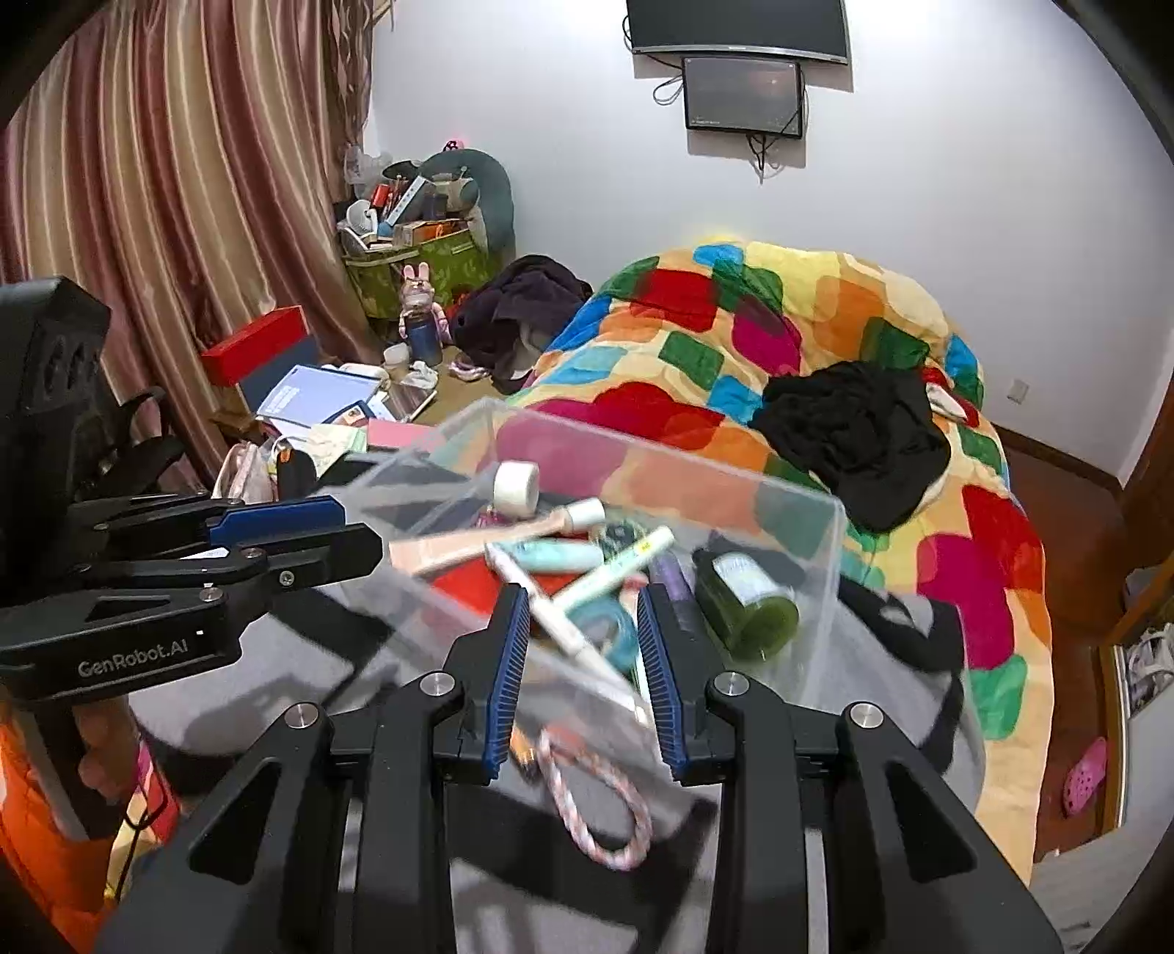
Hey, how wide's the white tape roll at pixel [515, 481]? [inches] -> about 1.2 in
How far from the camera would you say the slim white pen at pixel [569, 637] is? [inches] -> about 7.6 in
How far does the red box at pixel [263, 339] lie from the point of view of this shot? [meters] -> about 0.874 m
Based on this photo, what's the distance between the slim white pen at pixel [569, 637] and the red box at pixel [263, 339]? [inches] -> about 43.7 in
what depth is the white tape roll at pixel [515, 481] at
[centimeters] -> about 30.6 cm
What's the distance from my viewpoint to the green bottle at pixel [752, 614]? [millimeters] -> about 196 mm
